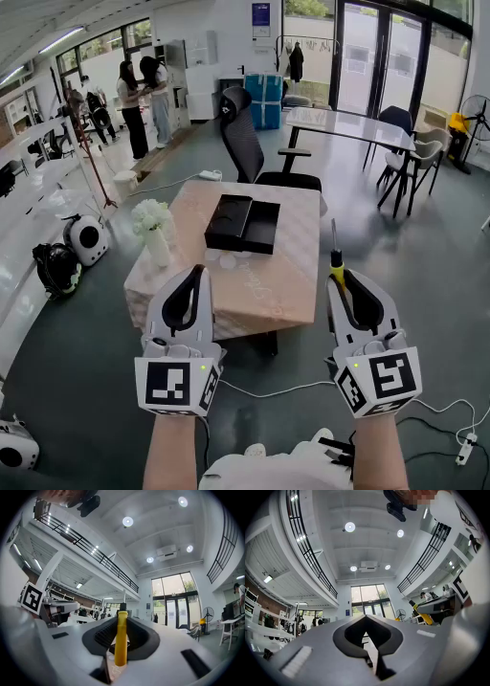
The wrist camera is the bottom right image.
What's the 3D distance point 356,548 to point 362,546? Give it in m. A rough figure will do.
Around 0.46 meters, point to point.
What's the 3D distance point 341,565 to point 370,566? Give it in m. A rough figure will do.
Around 2.58 meters, point to point.
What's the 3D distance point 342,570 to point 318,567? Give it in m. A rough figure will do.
Around 2.96 meters, point to point.
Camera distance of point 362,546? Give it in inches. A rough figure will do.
153 inches from the camera.
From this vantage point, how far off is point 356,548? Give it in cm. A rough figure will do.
I'd say 384 centimeters.
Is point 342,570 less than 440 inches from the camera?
Yes
